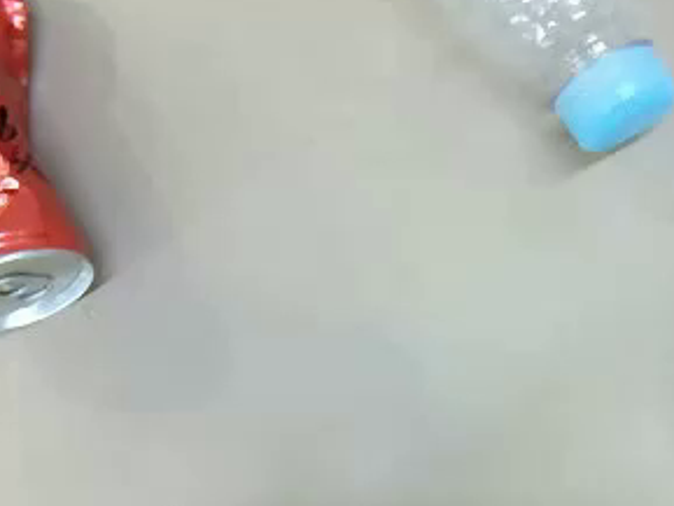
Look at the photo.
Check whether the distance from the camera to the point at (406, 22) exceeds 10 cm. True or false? True.
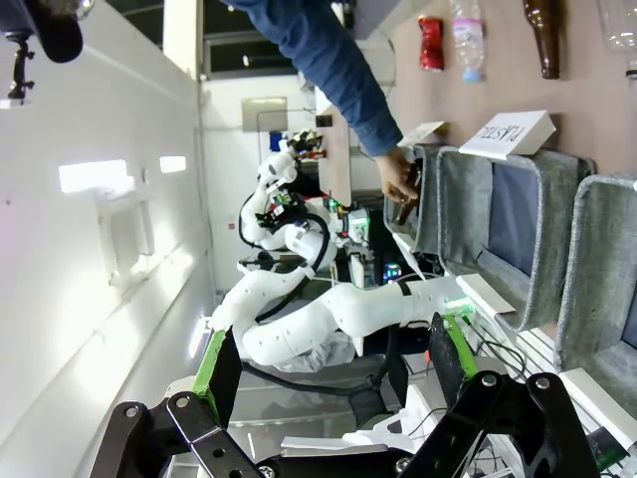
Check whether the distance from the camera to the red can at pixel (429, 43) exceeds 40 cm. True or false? True.
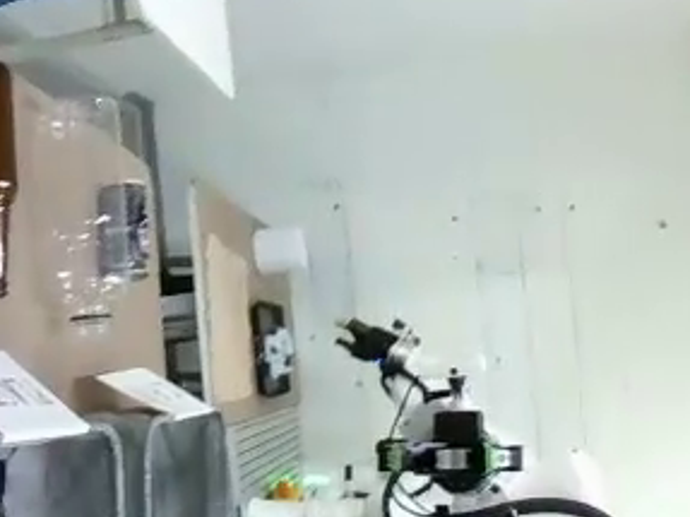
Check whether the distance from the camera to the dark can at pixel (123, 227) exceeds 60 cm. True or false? True.
